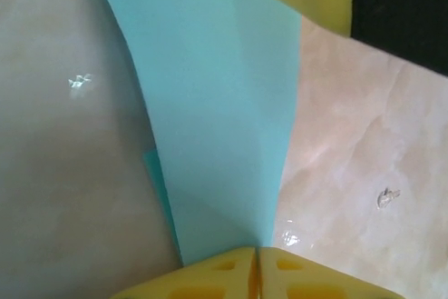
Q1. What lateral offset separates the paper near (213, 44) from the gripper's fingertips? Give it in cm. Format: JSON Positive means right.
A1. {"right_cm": -1.0}

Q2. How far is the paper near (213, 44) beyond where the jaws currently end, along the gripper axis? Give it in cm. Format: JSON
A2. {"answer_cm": 1.2}

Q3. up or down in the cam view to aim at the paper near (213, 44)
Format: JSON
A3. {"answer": "up"}

